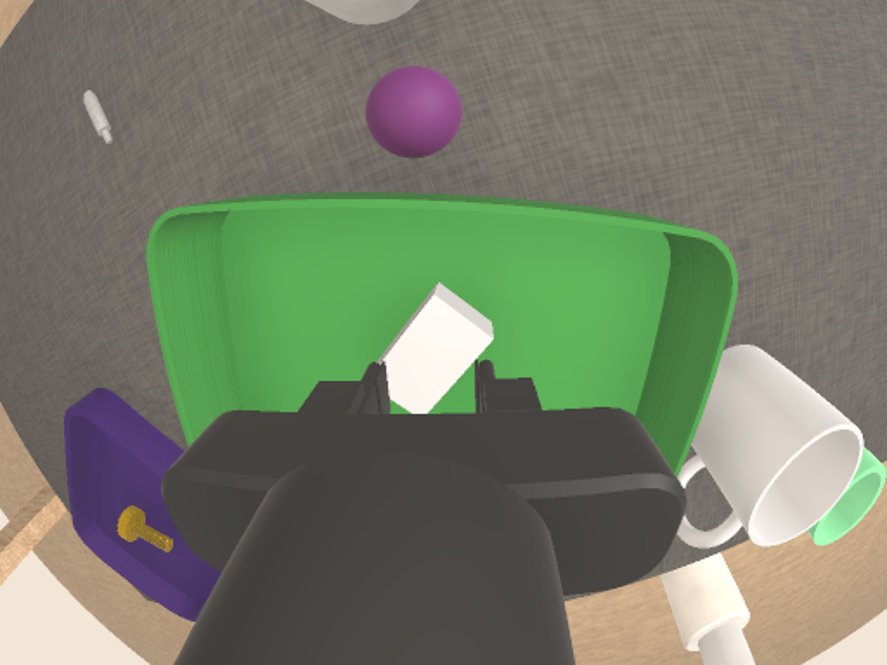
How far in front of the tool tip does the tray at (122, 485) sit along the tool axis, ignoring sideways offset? 2.8 in
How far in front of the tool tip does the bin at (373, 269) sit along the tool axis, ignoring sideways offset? 2.3 in
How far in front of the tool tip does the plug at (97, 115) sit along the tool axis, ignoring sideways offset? 2.1 in
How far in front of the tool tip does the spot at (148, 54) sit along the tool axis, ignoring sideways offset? 2.4 in
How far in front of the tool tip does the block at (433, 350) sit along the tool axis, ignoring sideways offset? 1.3 in
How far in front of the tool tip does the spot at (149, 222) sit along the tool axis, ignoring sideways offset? 2.5 in
